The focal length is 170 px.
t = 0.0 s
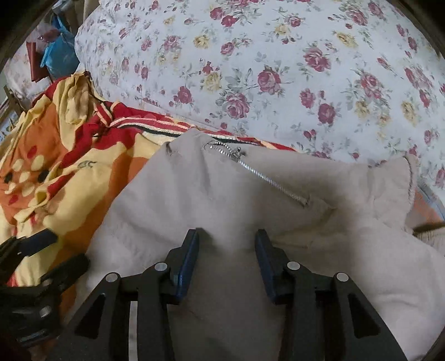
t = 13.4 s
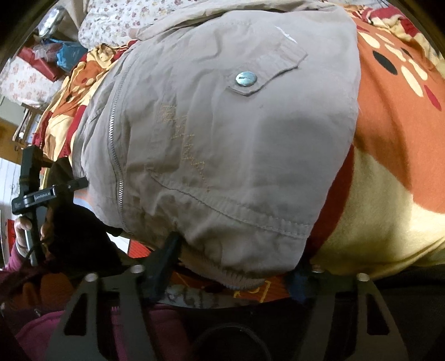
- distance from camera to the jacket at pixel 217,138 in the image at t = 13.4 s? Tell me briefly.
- 0.103 m or so.
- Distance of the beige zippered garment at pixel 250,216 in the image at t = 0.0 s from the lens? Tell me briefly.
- About 0.113 m from the camera.
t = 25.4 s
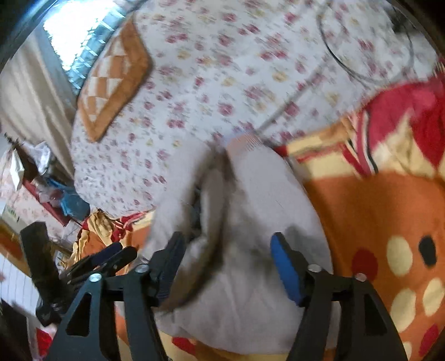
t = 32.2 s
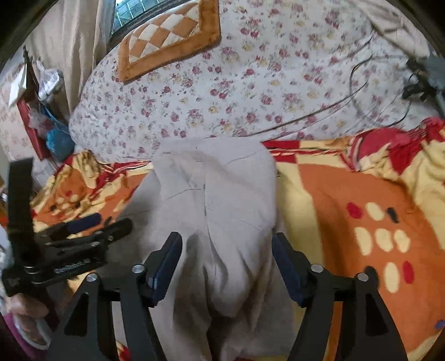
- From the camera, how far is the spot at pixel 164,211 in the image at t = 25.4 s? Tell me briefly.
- Maybe 0.176 m.
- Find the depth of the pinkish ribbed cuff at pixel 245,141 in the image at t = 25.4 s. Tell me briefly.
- The depth is 0.222 m.
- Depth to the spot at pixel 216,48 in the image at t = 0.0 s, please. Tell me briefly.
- It's roughly 0.149 m from the lens.
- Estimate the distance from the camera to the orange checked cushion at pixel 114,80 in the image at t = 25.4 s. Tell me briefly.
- Around 0.325 m.
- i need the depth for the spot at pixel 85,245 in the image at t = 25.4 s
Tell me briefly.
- Roughly 0.540 m.
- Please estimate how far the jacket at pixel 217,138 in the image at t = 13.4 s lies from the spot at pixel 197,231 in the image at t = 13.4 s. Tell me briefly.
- roughly 0.059 m
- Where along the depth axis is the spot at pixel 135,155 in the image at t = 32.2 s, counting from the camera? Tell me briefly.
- Estimated at 0.526 m.
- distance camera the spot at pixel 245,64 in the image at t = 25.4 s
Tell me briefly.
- It's 0.260 m away.
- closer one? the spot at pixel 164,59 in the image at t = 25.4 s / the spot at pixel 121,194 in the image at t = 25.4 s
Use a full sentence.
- The spot at pixel 164,59 in the image at t = 25.4 s is closer to the camera.
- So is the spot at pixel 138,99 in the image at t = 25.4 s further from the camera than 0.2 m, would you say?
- yes
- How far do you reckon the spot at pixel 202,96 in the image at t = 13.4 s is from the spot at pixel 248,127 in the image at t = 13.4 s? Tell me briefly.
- My estimate is 0.050 m.
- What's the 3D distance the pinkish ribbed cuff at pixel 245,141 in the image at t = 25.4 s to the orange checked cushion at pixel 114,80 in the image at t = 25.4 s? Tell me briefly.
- My estimate is 0.423 m.
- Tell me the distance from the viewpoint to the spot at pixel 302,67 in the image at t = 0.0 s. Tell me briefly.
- That's 0.124 m.
